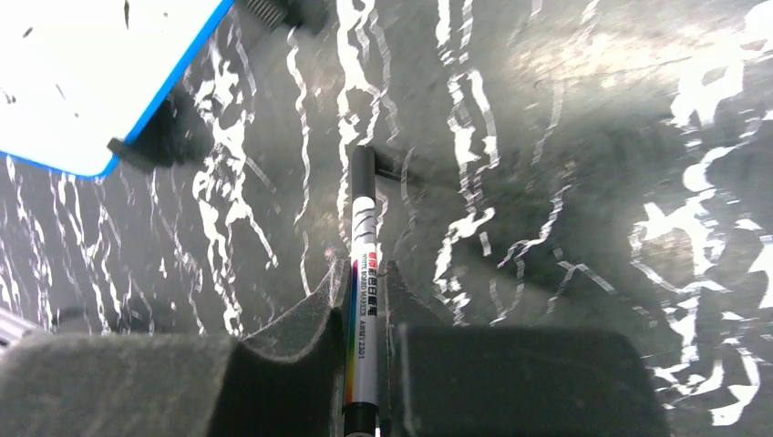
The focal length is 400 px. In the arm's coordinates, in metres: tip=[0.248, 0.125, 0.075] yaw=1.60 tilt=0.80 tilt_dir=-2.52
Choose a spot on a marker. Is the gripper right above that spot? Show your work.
Marker: pixel (361, 387)
Going straight down, the gripper lands at: (366, 269)
Gap right in the image ≈ 0.023 m
Gap up in the image ≈ -0.018 m
Image right, in the arm's axes = (cos(yaw), sin(yaw)) = (cos(1.60), sin(1.60)) = (-0.029, 1.000)
Image up, in the arm's axes = (-sin(yaw), cos(yaw)) = (-1.000, -0.029)
Move = gap right * image right + gap up * image up = 0.023 * (-0.029, 1.000) + (-0.018) * (-1.000, -0.029) = (0.017, 0.024) m
Target = tip + move = (0.248, 0.125) + (0.017, 0.024) = (0.265, 0.149) m
Distance to move = sqrt(0.017^2 + 0.024^2) = 0.029 m
Lined up (within 0.02 m)? 0.029 >= 0.02, so no
